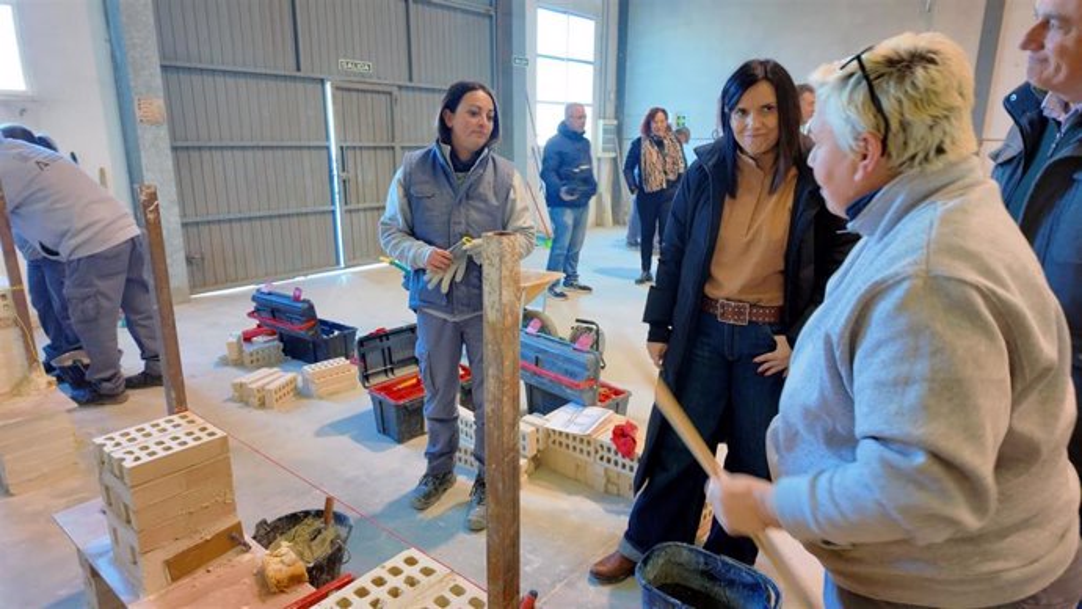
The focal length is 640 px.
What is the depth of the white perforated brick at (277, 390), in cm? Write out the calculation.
Opposite edges: (262, 399), (297, 381)
Physical span: about 21.0 cm
Apparent span = sqrt((297 - 262)^2 + (399 - 381)^2) = 39 px
Distance from the camera = focal length * physical span / apparent span = 640 * 21.0 / 39 = 344.6 cm
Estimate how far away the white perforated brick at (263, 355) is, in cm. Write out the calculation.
Opposite edges: (242, 359), (284, 355)
Physical span: about 26.4 cm
Apparent span = sqrt((284 - 242)^2 + (359 - 355)^2) = 42 px
Distance from the camera = focal length * physical span / apparent span = 640 * 26.4 / 42 = 402.3 cm
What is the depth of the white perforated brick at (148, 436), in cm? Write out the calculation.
Opposite edges: (93, 453), (204, 421)
Physical span: about 29.9 cm
Apparent span = sqrt((204 - 93)^2 + (453 - 421)^2) = 116 px
Distance from the camera = focal length * physical span / apparent span = 640 * 29.9 / 116 = 165.0 cm
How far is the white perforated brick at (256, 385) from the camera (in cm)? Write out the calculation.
Opposite edges: (231, 394), (282, 374)
Physical span: about 29.0 cm
Apparent span = sqrt((282 - 231)^2 + (394 - 374)^2) = 55 px
Distance from the camera = focal length * physical span / apparent span = 640 * 29.0 / 55 = 337.5 cm
